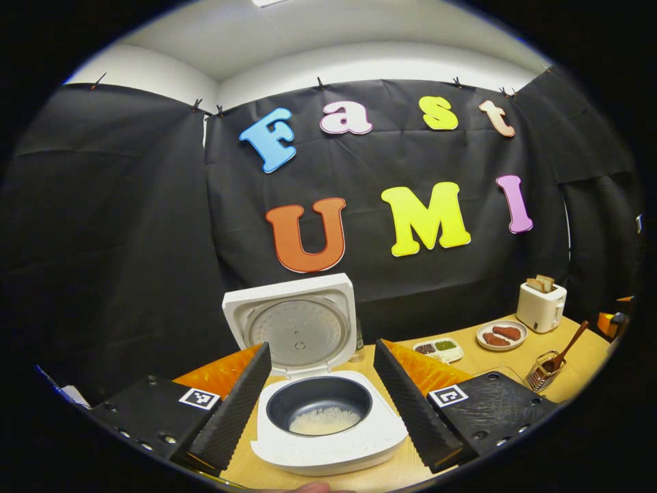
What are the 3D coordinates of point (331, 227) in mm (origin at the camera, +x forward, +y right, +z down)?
(788, 11, -77)

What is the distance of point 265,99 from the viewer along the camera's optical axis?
0.795m

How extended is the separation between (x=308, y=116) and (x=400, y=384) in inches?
39.90

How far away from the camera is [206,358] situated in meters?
0.634

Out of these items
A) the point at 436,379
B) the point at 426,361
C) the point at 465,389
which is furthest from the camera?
the point at 426,361

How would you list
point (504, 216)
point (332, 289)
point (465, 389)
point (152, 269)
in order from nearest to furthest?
point (465, 389) → point (332, 289) → point (152, 269) → point (504, 216)

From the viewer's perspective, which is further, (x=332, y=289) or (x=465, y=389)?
(x=332, y=289)

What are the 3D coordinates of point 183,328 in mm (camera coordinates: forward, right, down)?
(599, -514, 327)

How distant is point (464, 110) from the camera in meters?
0.673

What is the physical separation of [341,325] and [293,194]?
0.603 meters

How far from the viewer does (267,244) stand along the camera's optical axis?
0.816m

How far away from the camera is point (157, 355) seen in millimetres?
476

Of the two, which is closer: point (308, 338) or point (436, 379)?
point (436, 379)

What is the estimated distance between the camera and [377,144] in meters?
0.751

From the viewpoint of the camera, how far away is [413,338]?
736 mm

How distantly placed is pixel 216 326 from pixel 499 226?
3.961 ft

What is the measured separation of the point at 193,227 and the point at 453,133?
113.2 centimetres

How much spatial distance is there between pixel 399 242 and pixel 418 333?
0.407 meters

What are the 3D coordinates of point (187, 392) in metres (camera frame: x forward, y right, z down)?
(0.059, -0.062, 0.072)

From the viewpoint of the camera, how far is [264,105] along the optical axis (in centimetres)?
79.7

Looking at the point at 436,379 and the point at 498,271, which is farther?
the point at 498,271

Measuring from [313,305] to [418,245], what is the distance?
1.764 ft

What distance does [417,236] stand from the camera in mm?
743
